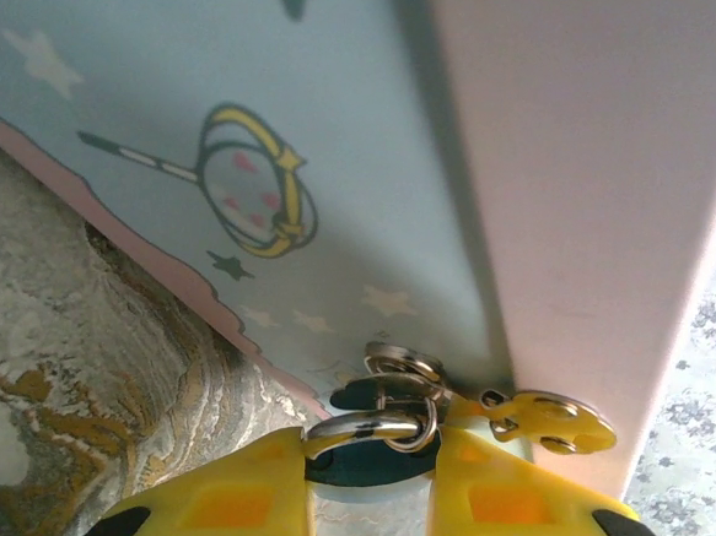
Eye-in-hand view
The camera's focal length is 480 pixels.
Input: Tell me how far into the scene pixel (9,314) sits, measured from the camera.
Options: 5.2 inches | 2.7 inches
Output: 2.7 inches
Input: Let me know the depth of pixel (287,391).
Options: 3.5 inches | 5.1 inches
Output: 5.1 inches
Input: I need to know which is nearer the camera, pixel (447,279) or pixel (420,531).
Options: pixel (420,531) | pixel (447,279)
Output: pixel (447,279)
